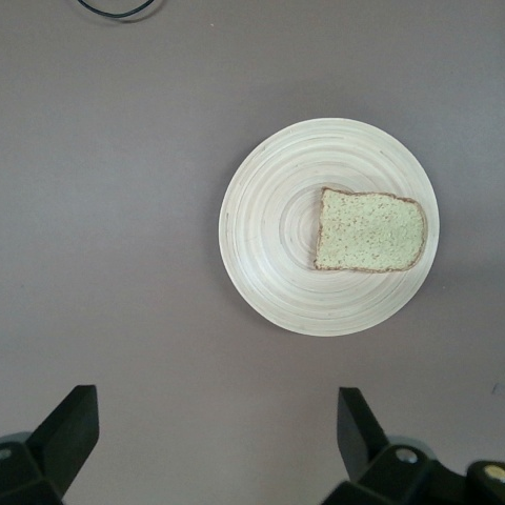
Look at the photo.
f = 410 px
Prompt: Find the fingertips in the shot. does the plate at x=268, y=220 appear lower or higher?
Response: higher

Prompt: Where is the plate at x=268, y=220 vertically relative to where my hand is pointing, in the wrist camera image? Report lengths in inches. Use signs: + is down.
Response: -3.0

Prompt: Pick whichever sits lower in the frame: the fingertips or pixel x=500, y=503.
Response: pixel x=500, y=503

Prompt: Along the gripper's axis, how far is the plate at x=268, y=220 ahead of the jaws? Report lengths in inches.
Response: 17.2

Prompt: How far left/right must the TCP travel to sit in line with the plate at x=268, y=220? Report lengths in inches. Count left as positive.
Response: -1.8

